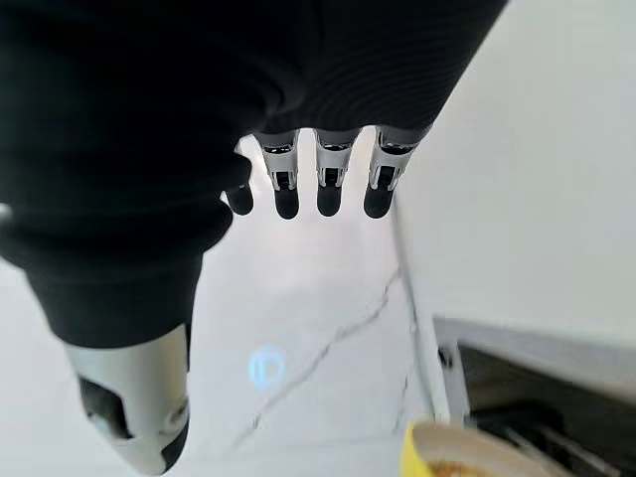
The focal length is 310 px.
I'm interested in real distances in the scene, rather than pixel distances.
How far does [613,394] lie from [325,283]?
0.38 meters

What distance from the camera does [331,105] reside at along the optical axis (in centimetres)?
9.7

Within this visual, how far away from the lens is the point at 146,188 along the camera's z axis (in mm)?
52

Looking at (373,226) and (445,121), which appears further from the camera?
(373,226)

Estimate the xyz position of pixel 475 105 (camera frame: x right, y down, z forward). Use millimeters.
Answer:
(166, -142, 302)

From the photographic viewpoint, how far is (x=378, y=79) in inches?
3.35

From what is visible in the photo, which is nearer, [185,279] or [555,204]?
[185,279]

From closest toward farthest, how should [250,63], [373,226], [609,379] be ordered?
[250,63]
[609,379]
[373,226]

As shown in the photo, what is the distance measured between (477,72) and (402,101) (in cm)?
26.1

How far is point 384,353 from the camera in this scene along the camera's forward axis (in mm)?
511

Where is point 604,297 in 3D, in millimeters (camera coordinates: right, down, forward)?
(168, 24, 173)

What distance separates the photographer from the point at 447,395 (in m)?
0.47

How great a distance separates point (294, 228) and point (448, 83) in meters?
0.45

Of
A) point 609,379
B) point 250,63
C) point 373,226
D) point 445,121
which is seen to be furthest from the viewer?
point 373,226

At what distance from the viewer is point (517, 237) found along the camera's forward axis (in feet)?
0.85

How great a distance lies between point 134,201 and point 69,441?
26.42 inches

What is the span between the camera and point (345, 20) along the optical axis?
0.07 meters

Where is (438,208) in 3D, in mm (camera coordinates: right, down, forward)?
(193, -65, 443)

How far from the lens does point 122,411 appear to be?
6.4 centimetres

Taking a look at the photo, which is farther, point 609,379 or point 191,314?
point 609,379

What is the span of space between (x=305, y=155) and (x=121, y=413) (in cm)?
52.7

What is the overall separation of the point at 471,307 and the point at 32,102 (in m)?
0.40

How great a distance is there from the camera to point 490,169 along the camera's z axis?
28.8 cm
